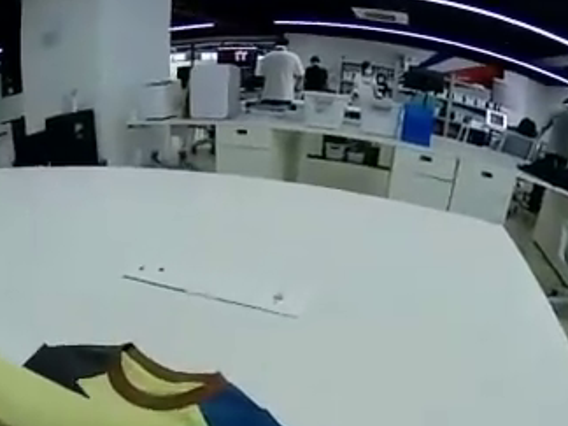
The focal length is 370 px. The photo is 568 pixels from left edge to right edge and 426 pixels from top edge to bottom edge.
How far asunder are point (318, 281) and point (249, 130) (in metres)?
1.944

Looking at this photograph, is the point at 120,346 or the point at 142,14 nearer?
the point at 120,346

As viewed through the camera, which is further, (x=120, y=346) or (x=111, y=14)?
(x=111, y=14)

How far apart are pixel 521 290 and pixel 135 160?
9.511 feet

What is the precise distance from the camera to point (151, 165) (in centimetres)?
289.0

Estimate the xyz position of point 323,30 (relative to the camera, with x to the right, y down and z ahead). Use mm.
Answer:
(742, -3320, 6046)

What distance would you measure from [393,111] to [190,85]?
135.8 centimetres

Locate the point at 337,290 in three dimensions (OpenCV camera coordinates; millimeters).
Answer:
(82, 115, 546)

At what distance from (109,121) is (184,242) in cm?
241.2

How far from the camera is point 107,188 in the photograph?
988 millimetres

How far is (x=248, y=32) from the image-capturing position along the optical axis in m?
6.242

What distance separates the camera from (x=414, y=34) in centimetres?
570.0

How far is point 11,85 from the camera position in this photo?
8.496ft

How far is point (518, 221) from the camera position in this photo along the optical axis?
382.1 cm

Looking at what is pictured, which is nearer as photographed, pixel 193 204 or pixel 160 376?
pixel 160 376

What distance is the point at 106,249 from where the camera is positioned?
627mm

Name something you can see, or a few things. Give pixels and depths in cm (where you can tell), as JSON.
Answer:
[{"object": "pale yellow hem", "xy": [23, 425]}, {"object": "brown collar", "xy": [155, 381], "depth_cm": 33.9}]

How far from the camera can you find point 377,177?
435.4 centimetres
